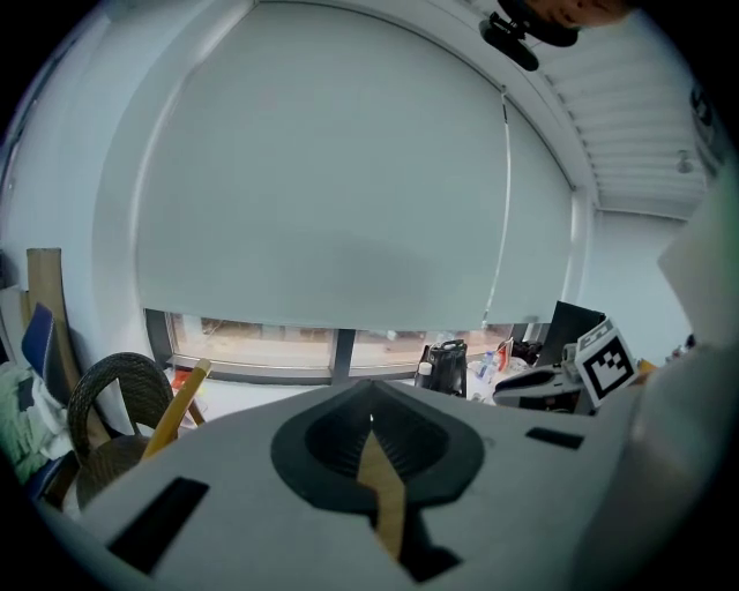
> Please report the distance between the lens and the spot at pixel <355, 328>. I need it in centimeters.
Approximately 69.6 cm.
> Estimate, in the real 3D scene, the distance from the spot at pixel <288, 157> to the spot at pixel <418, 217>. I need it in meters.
0.539 m
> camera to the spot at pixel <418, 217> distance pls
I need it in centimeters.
Around 66.9 cm.
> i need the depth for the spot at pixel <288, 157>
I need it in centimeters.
46.9 cm or so.
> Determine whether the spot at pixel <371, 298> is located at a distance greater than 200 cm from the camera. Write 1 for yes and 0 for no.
0
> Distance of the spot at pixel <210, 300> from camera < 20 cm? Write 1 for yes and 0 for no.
0
